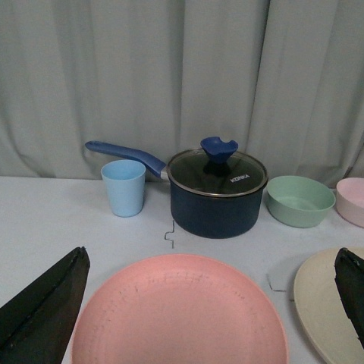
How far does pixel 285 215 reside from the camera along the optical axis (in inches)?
20.85

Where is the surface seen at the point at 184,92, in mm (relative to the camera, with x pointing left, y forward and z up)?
(-5, 523, 154)

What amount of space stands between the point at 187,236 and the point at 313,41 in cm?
36.8

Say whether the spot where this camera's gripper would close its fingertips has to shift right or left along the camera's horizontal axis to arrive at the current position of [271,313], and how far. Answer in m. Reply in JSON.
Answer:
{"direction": "right", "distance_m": 0.096}

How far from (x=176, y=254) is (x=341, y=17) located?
438 mm

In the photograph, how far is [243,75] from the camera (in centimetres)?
50.7

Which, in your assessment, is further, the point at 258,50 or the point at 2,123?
the point at 2,123

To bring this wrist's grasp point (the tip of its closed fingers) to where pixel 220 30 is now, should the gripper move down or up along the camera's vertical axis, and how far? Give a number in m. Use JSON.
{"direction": "up", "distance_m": 0.256}

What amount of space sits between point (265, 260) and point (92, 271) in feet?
0.858

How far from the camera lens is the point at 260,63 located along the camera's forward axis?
1.628 feet

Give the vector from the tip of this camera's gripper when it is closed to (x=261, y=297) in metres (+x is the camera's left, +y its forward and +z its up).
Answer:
(-0.090, 0.265, -0.118)

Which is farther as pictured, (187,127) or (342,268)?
(187,127)

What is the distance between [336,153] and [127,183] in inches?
16.27

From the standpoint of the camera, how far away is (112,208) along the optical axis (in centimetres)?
54.4

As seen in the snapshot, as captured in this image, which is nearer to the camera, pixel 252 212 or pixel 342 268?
pixel 342 268

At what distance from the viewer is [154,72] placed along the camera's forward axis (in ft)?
1.670

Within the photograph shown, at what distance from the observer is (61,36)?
478mm

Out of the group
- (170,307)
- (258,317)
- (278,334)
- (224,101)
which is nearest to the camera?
(278,334)

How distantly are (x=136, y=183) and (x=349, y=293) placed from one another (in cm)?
44.1

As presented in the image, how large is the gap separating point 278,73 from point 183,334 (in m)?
0.416

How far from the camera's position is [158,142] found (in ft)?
1.915

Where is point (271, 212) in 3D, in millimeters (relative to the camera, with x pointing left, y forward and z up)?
(-165, 561, -57)

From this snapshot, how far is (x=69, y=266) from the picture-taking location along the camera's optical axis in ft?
0.282

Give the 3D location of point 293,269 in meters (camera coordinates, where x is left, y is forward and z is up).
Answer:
(-0.166, 0.450, -0.131)

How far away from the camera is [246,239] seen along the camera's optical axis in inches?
19.88

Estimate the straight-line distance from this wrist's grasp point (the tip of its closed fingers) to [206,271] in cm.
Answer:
33.2

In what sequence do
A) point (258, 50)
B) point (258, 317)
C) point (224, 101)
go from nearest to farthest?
point (258, 317), point (258, 50), point (224, 101)
